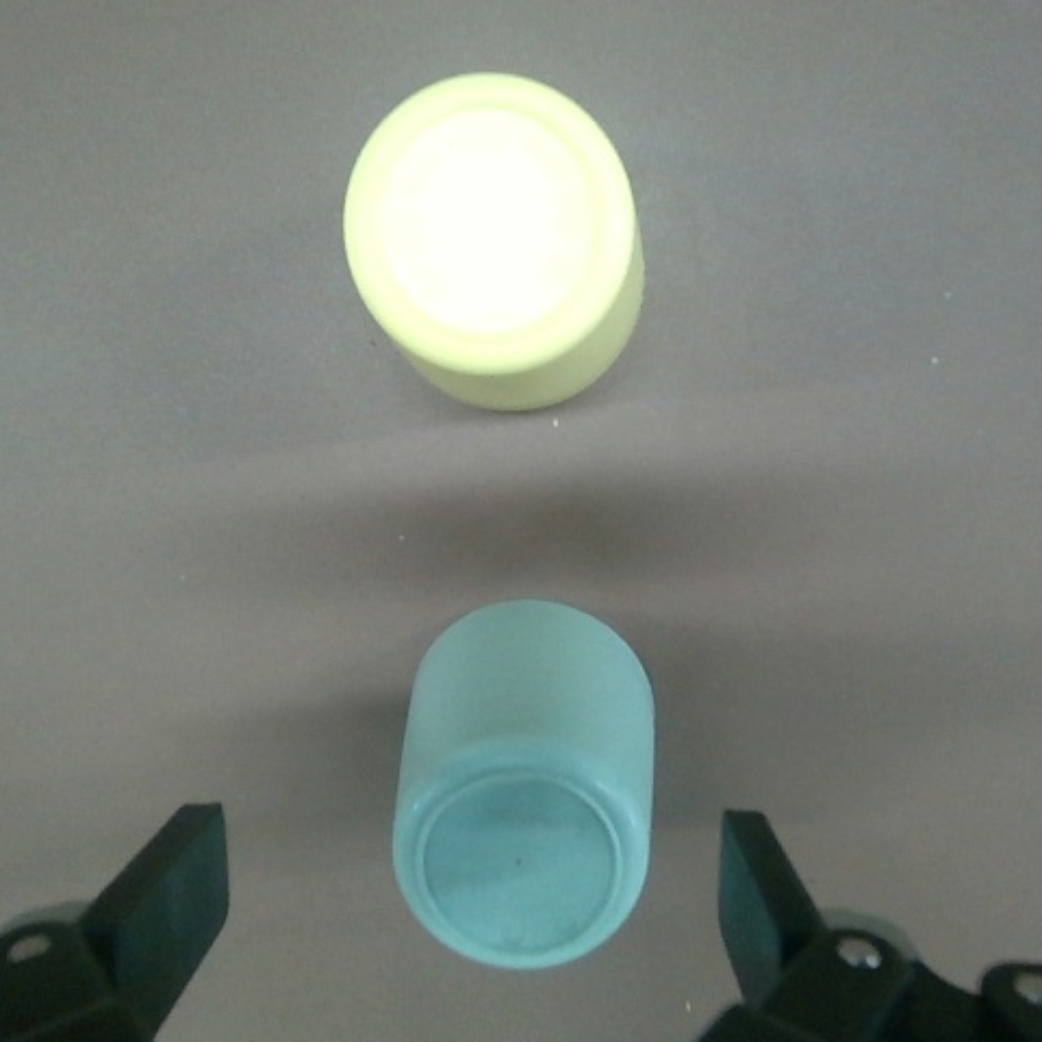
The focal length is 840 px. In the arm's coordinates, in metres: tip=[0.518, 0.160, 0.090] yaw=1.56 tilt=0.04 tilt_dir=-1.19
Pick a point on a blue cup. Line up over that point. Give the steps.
Blue cup: pixel (524, 791)
Going straight down, the gripper lands at: (488, 795)
Error right in the picture ≈ 0.008 m
Error up in the picture ≈ 0.001 m
Picture right, in the arm's axes = (cos(yaw), sin(yaw)) = (cos(1.56), sin(1.56)) = (0.011, 1.000)
Picture up, in the arm's axes = (-sin(yaw), cos(yaw)) = (-1.000, 0.011)
Move = error right * picture right + error up * picture up = 0.008 * (0.011, 1.000) + 0.001 * (-1.000, 0.011) = (-0.001, 0.008) m
Goal = tip + move = (0.518, 0.160) + (-0.001, 0.008) = (0.517, 0.168) m
Distance to move = sqrt((-0.001)^2 + 0.008^2) = 0.008 m
Lined up to begin with (within 0.02 m)? 0.008 < 0.02, so yes
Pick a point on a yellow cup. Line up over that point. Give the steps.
Yellow cup: pixel (491, 222)
Going straight down, the gripper lands at: (488, 795)
Error right in the picture ≈ 0.003 m
Error up in the picture ≈ 0.116 m
Picture right, in the arm's axes = (cos(yaw), sin(yaw)) = (cos(1.56), sin(1.56)) = (0.011, 1.000)
Picture up, in the arm's axes = (-sin(yaw), cos(yaw)) = (-1.000, 0.011)
Move = error right * picture right + error up * picture up = 0.003 * (0.011, 1.000) + 0.116 * (-1.000, 0.011) = (-0.116, 0.004) m
Goal = tip + move = (0.518, 0.160) + (-0.116, 0.004) = (0.402, 0.164) m
Distance to move = sqrt((-0.116)^2 + 0.004^2) = 0.116 m
Lined up to begin with (within 0.02 m)? 0.116 >= 0.02, so no
